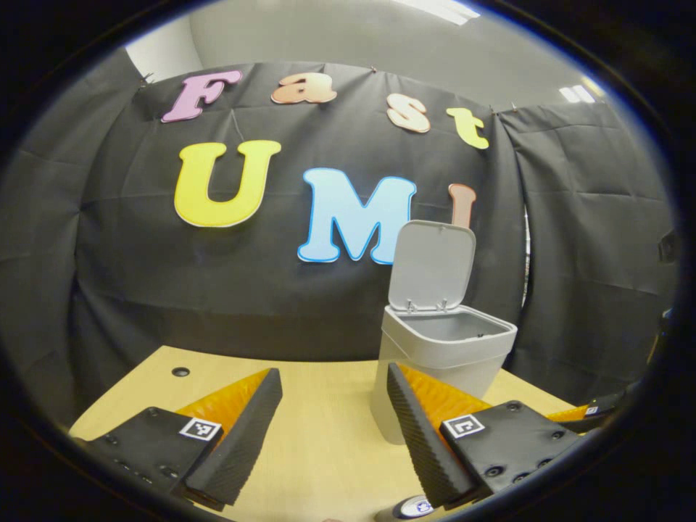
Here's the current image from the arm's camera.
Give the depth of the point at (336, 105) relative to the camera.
About 69.1 cm
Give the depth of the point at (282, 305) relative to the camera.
About 68.2 cm
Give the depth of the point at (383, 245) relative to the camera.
About 75.1 cm
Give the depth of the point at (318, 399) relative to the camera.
About 49.0 cm
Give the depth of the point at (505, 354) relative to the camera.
About 31.3 cm
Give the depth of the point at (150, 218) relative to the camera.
About 54.9 cm
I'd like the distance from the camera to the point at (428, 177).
About 80.3 cm
